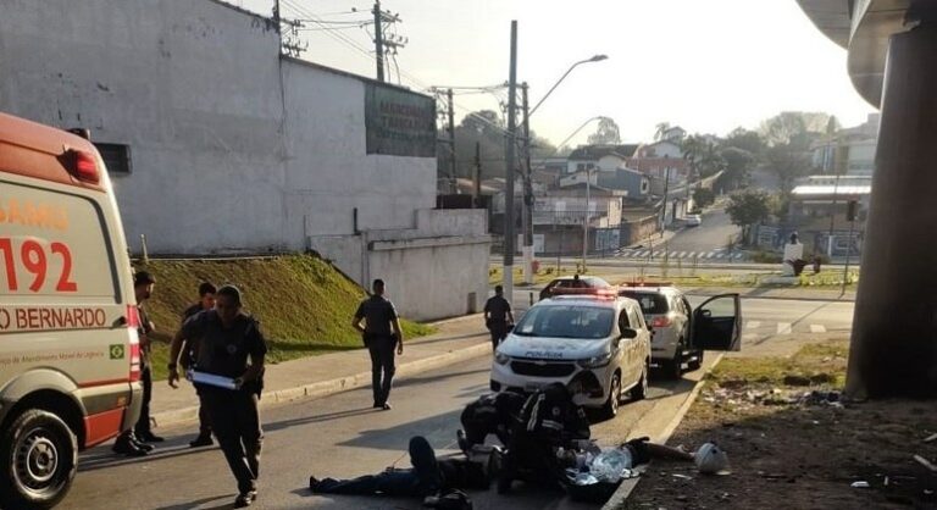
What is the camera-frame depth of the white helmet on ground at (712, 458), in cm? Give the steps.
Opposite edges: (693, 459), (727, 459)
Actual size parallel to the image plane ≈ 31.3 cm
Apparent size = 727 - 693 = 34 px
Focal length ≈ 780 px
Depth = focal length · actual size / apparent size = 780 · 31.3 / 34 = 718.1 cm
